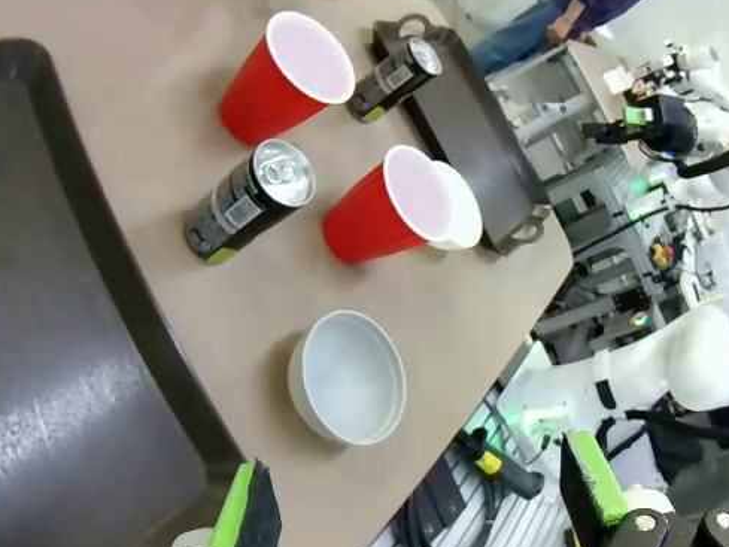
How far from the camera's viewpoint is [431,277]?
0.73 metres

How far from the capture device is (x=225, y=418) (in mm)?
419

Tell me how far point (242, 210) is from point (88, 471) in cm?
21.4

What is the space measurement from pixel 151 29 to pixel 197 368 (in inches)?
13.56

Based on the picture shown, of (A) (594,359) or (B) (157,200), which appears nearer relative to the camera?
(B) (157,200)

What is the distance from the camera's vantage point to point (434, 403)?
63.7 centimetres

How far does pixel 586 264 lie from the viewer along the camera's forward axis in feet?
6.76

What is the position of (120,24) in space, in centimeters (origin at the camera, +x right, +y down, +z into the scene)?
(-24.2, -24.2, 45.5)

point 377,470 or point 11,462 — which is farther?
point 377,470

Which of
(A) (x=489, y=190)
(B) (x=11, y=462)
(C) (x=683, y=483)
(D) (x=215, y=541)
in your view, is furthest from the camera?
(C) (x=683, y=483)

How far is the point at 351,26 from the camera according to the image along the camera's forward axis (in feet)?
2.45

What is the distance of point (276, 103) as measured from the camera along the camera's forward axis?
18.36 inches

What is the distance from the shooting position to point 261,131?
509 mm

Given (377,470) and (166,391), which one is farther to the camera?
(377,470)

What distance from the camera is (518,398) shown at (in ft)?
2.91

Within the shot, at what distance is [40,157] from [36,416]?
191 mm

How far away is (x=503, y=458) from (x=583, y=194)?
5.300 ft

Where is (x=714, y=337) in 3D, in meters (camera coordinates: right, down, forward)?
(0.501, 0.096, 0.659)

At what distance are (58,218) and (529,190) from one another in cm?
75.0

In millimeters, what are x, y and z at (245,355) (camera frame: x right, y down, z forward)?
(-104, 72, 462)

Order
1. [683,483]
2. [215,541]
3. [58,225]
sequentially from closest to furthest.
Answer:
[215,541] < [58,225] < [683,483]

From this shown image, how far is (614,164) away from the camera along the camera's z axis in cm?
202.3

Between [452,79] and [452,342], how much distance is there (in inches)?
16.78
